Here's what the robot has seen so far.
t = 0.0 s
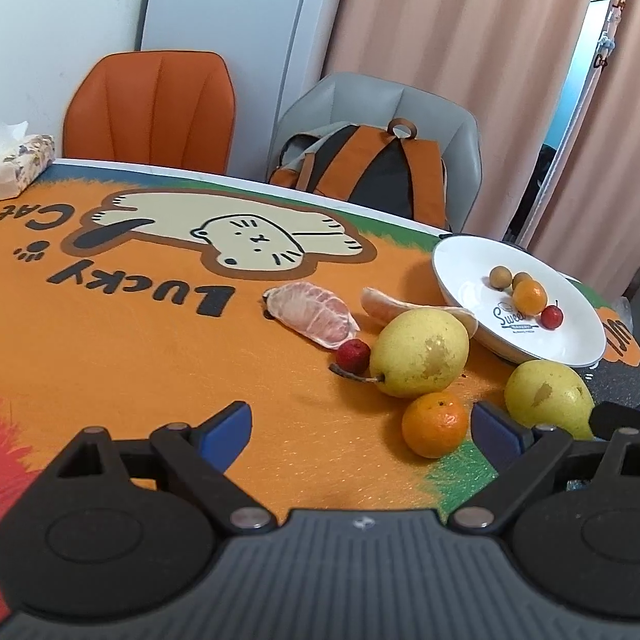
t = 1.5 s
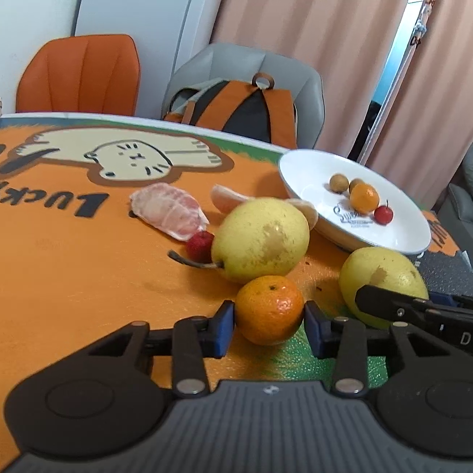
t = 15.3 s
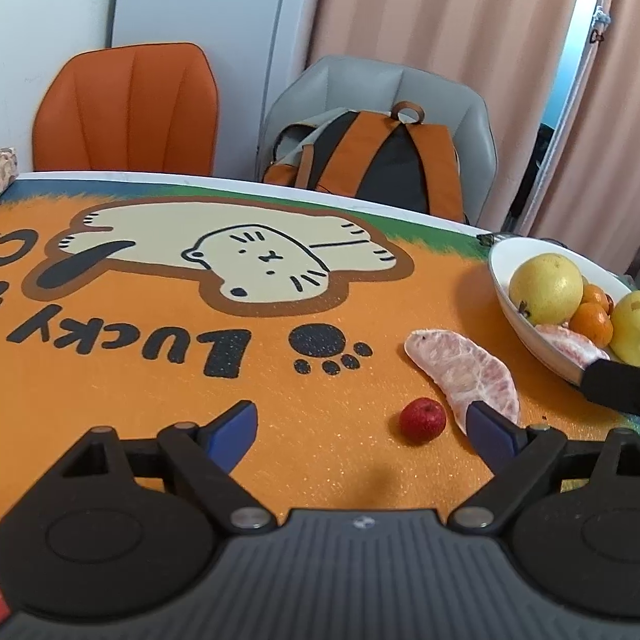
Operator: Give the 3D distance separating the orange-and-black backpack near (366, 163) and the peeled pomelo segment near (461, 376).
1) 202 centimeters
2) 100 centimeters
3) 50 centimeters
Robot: 3)
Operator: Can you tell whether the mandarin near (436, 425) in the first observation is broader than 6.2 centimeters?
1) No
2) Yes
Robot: 1)
